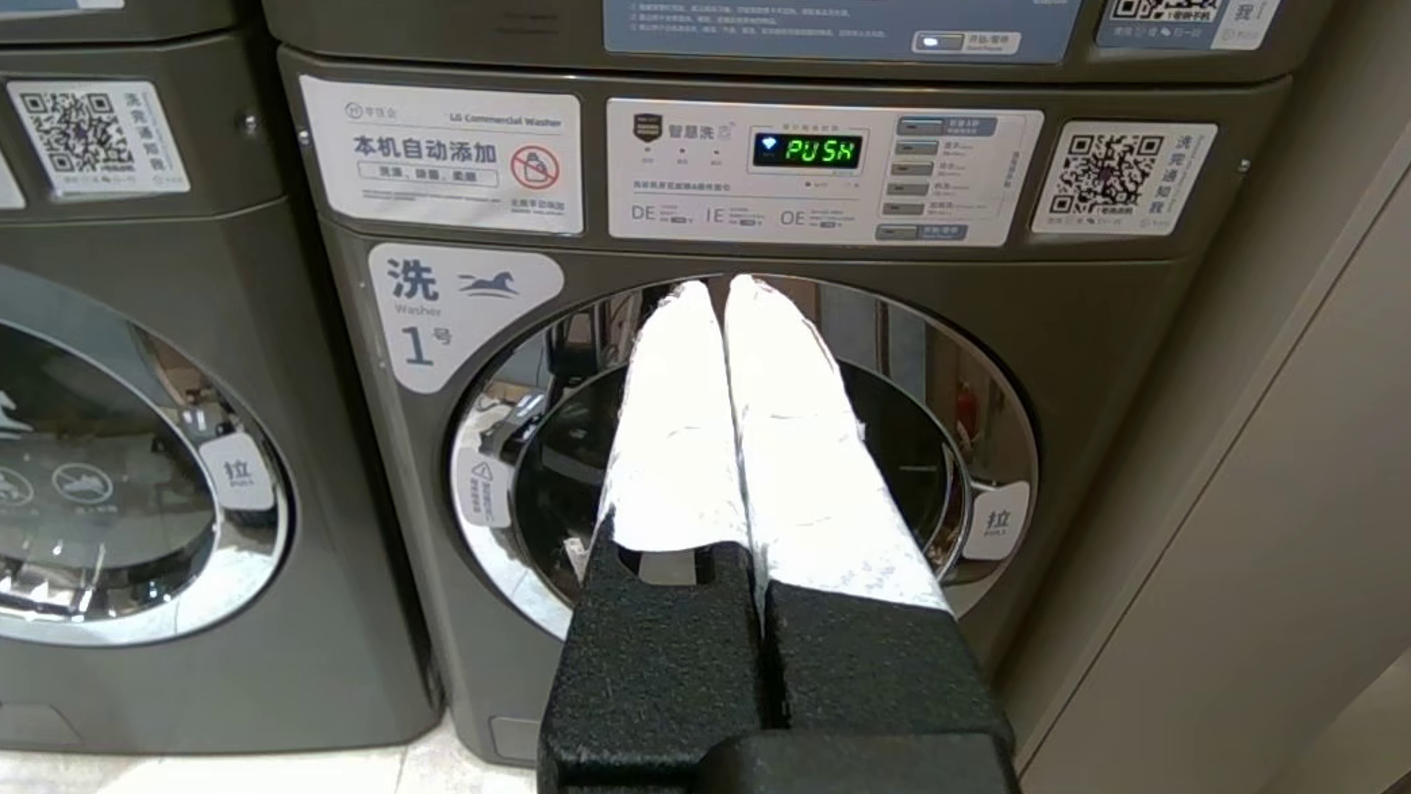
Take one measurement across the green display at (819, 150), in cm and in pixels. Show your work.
Actual size ≈ 6.8 cm
Edges: (754, 149), (860, 152)
Size in the image = √((860 − 754)² + (152 − 149)²) = 106 px
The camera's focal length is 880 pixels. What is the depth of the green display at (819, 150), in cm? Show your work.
Distance = focal length × actual size / size in the image = 880 × 6.8 / 106 = 56.5 cm
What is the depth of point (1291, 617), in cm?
86.1
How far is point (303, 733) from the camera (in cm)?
114.1
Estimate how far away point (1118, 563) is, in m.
0.87
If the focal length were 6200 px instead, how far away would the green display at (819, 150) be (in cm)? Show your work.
Distance = focal length × actual size / size in the image = 6200 × 6.8 / 106 = 397.7 cm
